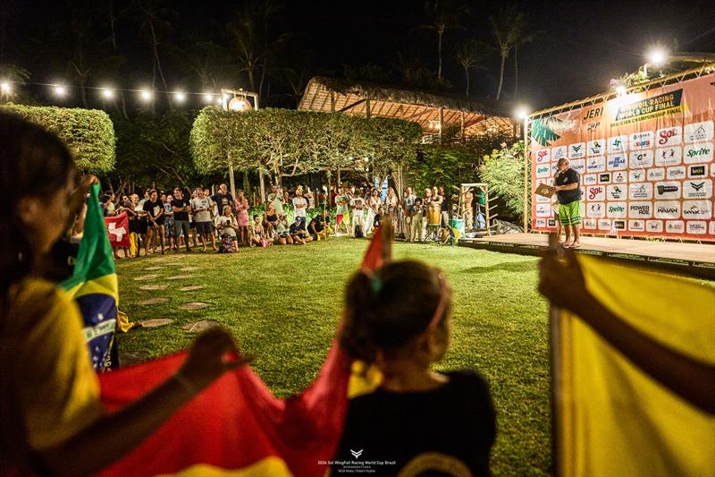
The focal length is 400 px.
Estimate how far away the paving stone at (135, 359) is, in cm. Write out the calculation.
Edge pixels: (119, 362), (147, 355)
True size ~ 28.4 cm
Size in pixels = sqrt((147 - 119)**2 + (362 - 355)**2) = 29 px
Depth = focal length * true size / size in pixels = 400 * 28.4 / 29 = 391.7 cm
